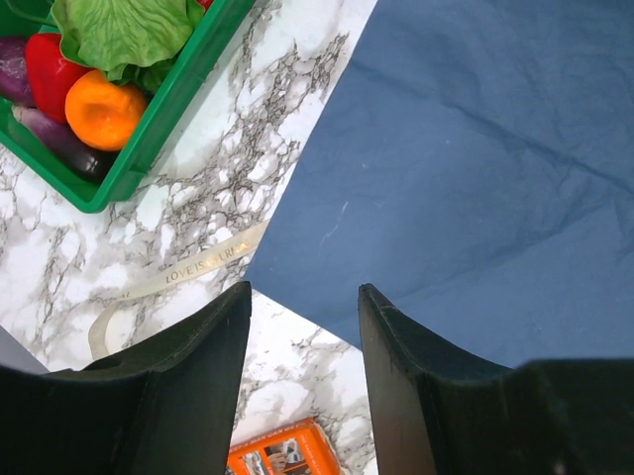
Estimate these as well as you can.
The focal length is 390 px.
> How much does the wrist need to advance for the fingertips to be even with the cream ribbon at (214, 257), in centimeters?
Counting only the direction the gripper points, the cream ribbon at (214, 257) is ahead of the jaw tips by 19.2 centimeters.
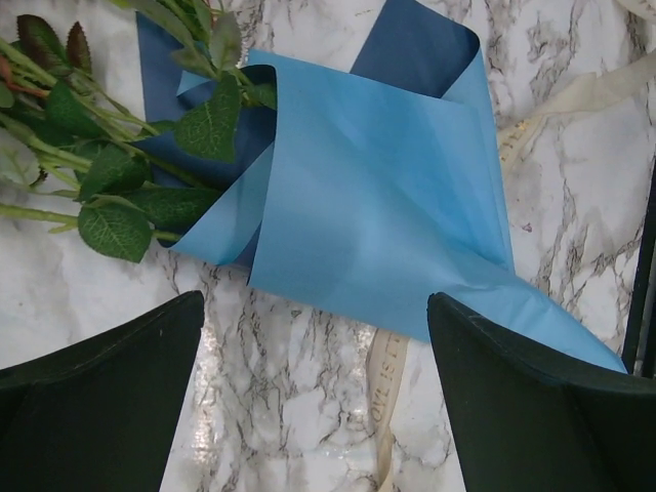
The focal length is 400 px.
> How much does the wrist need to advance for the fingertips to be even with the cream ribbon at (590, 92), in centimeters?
Counting only the direction the gripper points, the cream ribbon at (590, 92) is ahead of the jaw tips by 18.7 centimeters.
